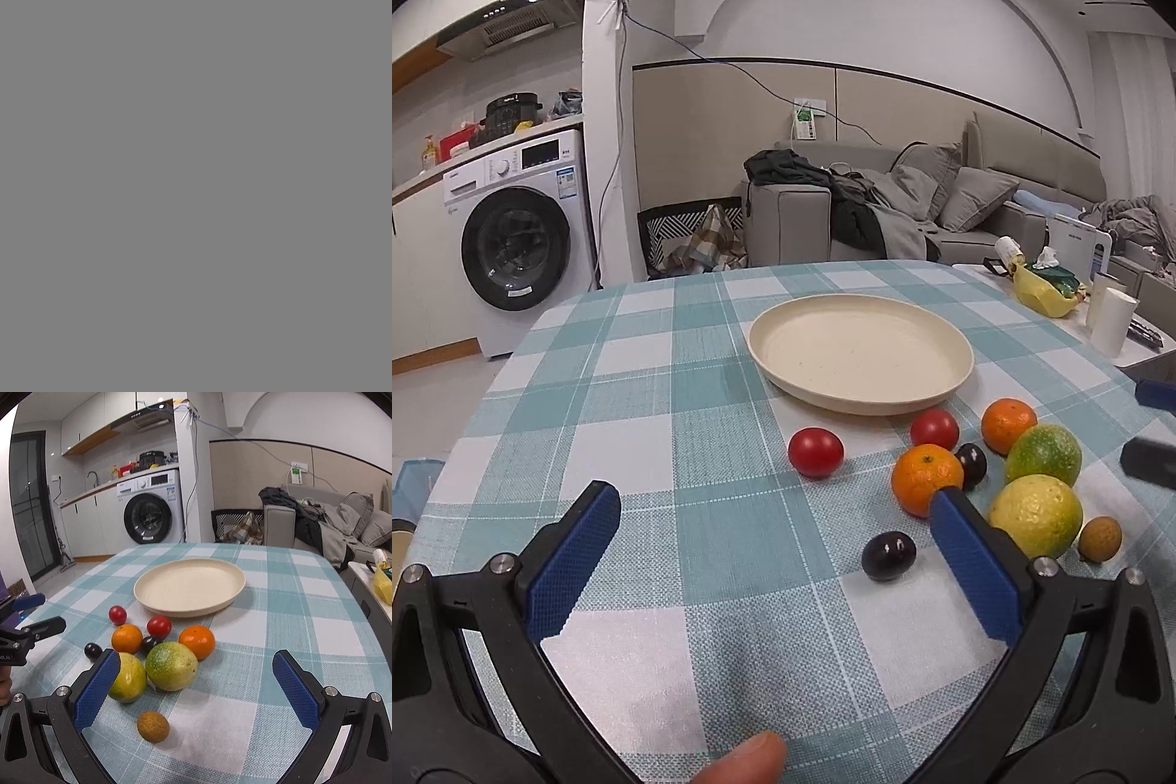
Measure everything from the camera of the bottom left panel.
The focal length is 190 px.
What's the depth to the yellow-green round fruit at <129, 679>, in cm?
14 centimetres

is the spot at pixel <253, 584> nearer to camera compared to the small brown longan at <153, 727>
nope

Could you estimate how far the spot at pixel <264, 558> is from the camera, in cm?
46 centimetres

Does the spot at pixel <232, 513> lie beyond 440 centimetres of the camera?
nope

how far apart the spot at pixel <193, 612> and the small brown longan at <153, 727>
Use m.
0.15 metres

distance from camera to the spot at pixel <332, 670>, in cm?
15 centimetres

